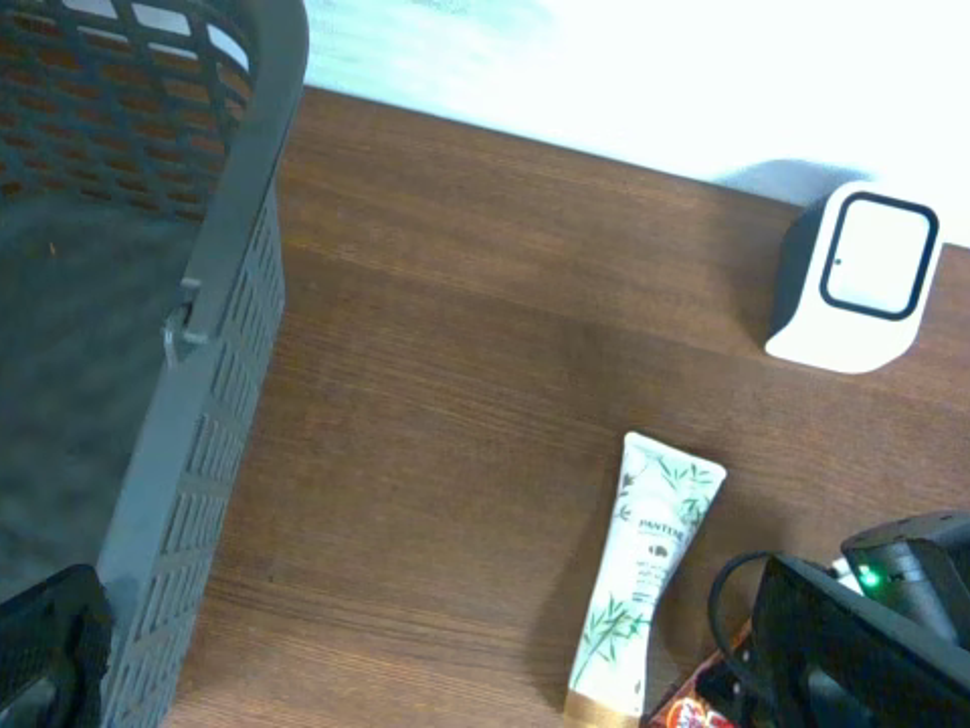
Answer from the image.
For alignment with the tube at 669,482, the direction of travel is right.
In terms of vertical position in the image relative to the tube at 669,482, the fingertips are further down.
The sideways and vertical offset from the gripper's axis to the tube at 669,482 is 17.1 cm right and 21.7 cm down.
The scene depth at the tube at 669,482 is 48.4 cm.
